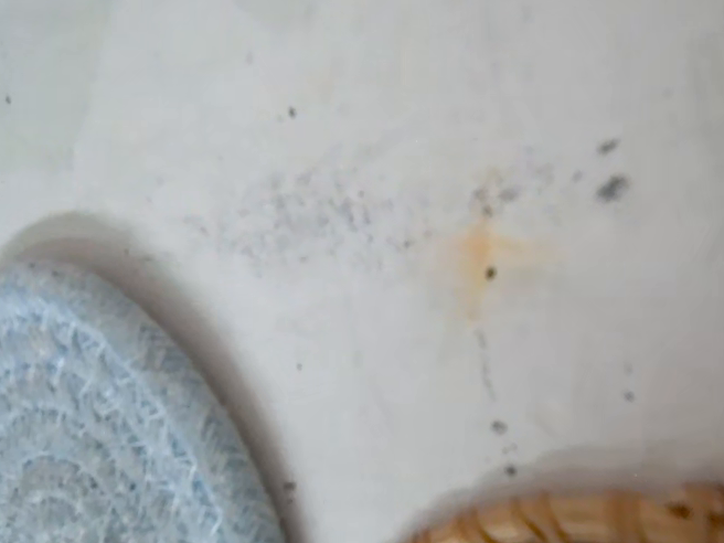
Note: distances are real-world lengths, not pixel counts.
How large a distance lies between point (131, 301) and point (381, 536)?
0.05 meters

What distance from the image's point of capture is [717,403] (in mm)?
69

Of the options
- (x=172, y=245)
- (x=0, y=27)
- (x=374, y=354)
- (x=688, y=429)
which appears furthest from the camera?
(x=0, y=27)

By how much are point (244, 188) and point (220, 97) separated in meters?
0.01

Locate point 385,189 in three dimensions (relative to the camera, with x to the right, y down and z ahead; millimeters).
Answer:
(3, -8, 90)

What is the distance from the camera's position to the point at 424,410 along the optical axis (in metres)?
0.09

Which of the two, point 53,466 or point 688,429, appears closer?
point 688,429

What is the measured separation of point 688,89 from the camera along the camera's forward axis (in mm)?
69

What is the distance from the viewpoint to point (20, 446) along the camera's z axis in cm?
13.9

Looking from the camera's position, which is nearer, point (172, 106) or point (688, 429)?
point (688, 429)

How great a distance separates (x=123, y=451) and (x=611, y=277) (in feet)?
0.27

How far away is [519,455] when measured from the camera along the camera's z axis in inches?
3.23

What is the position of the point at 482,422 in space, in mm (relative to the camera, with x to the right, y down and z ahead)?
(14, 17, 85)

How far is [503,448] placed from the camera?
8.3 centimetres

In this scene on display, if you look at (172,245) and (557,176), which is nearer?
(557,176)

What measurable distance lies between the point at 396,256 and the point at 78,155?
0.214ft

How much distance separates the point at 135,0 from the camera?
0.11 meters

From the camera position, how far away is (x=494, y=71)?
80 millimetres

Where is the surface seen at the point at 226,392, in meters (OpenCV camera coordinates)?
(-0.021, 0.018, 0.111)

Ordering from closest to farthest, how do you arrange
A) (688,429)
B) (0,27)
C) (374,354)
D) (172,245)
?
(688,429) < (374,354) < (172,245) < (0,27)

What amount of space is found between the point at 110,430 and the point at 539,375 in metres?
0.07

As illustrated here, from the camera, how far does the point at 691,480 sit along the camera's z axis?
71mm
